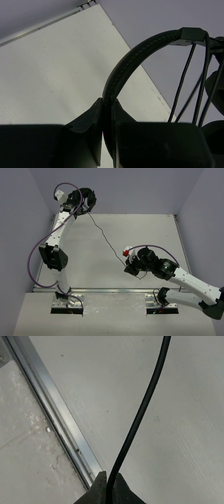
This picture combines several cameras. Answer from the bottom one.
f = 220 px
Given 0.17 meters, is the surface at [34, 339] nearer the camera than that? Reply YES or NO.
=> NO
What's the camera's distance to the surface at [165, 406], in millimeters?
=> 347 millimeters
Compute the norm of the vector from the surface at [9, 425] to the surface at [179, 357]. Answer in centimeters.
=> 30.1 centimeters
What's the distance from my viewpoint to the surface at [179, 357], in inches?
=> 13.9 inches
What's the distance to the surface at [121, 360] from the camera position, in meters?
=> 0.368 meters
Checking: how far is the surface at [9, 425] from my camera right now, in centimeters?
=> 37.9 centimeters
